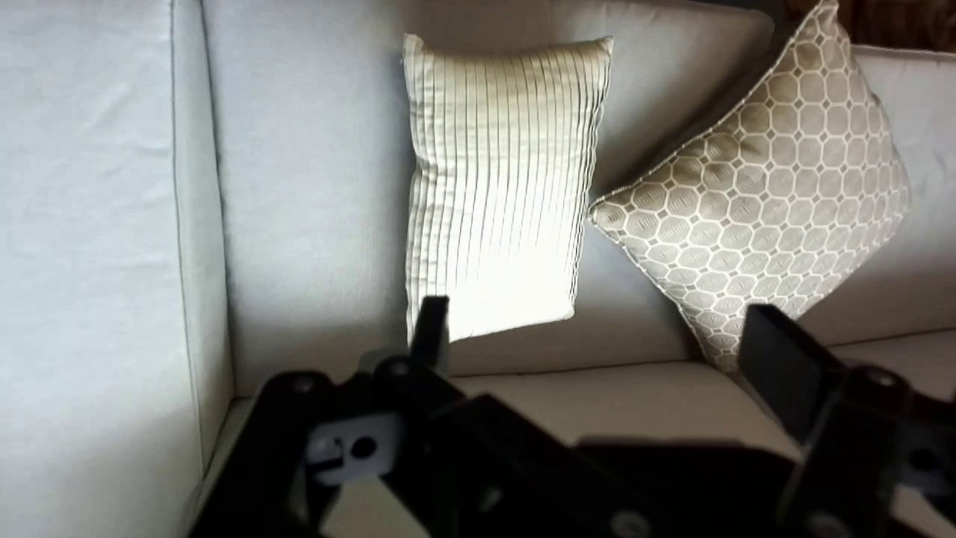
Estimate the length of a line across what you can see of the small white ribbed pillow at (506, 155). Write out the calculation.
Actual size: about 36.2 cm
Edge pixels: (503, 330), (508, 55)
Size in pixels = sqrt((508 - 503)^2 + (330 - 55)^2) = 275 px
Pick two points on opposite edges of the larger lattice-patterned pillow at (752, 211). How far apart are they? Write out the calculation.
Actual size: about 44.4 cm
Edge pixels: (662, 292), (879, 100)
Size in pixels = sqrt((879 - 662)^2 + (292 - 100)^2) = 290 px
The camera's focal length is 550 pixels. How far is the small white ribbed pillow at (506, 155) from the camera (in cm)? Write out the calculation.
Depth = focal length * actual size / size in pixels = 550 * 36.2 / 275 = 72.4 cm
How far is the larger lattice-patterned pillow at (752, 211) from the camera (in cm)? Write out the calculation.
Depth = focal length * actual size / size in pixels = 550 * 44.4 / 290 = 84.2 cm
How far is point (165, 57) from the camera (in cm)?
61.9
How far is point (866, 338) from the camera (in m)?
1.179
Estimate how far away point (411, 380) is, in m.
0.111
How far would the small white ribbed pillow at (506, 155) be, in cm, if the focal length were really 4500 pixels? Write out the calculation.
Depth = focal length * actual size / size in pixels = 4500 * 36.2 / 275 = 592.4 cm
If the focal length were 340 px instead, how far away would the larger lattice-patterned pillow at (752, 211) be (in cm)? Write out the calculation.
Depth = focal length * actual size / size in pixels = 340 * 44.4 / 290 = 52.1 cm
